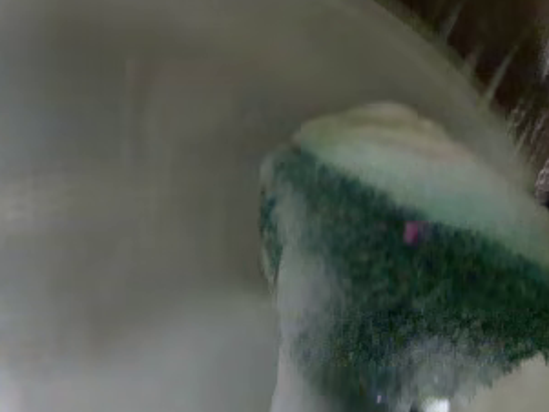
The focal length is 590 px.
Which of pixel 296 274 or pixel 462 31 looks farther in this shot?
pixel 462 31

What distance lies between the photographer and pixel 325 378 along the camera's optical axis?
0.081 metres

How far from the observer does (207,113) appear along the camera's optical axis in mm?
101

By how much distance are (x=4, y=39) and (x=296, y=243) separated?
1.98 inches

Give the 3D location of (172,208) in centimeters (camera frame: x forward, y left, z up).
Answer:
(10.2, 1.6, 0.0)

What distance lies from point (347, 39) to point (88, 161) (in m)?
0.049

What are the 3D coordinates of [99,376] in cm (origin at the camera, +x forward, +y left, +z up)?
(10.3, 2.8, -2.8)

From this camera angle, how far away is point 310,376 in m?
0.081

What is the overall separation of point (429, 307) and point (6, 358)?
0.065 m

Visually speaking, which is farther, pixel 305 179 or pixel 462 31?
pixel 462 31

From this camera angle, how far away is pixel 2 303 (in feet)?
0.314

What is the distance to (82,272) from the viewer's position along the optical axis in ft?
0.325

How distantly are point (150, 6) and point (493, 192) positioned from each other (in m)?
0.060

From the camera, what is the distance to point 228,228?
0.106m

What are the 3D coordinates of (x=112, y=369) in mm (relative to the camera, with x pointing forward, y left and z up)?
(103, 26, -27)

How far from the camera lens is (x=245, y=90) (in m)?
0.102

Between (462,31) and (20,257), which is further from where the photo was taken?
(462,31)

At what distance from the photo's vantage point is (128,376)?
105 mm

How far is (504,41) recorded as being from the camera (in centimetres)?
12.0

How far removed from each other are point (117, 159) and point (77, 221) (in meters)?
0.011

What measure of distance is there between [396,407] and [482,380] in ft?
0.047
